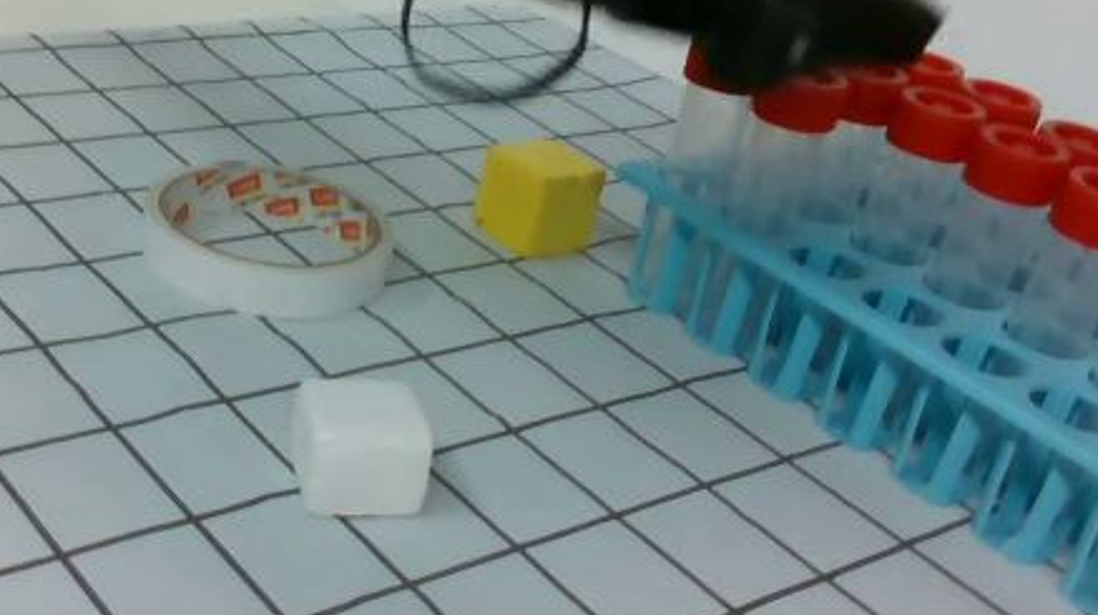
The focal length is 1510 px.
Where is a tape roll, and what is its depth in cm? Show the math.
Pixel: (199, 212)
Edge pixels: (144, 242), (390, 242)
Apparent size = 390 - 144 = 246 px
Physical size ≈ 9.0 cm
Depth = focal length * physical size / apparent size = 1510 * 9.0 / 246 = 55.2 cm
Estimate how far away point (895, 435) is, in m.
0.50
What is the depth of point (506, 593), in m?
0.41
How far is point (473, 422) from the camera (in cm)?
48.4
